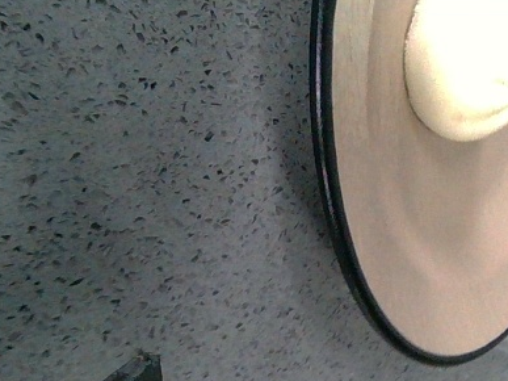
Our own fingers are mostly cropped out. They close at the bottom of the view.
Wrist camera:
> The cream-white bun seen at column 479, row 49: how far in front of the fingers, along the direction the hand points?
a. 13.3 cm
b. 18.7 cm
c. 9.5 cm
c
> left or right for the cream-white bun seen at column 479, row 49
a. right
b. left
a
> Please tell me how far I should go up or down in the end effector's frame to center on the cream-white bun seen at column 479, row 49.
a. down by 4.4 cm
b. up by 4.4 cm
b
